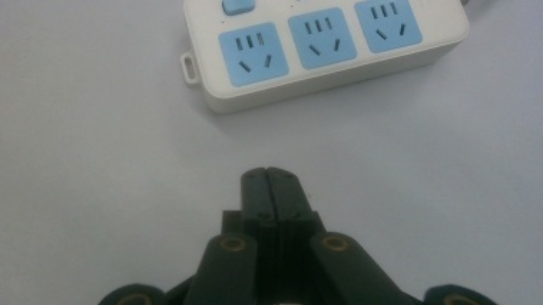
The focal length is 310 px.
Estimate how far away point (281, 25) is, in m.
0.18
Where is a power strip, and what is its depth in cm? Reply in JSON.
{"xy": [280, 49], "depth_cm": 18.0}
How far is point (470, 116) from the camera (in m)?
0.21
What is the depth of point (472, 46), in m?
0.22
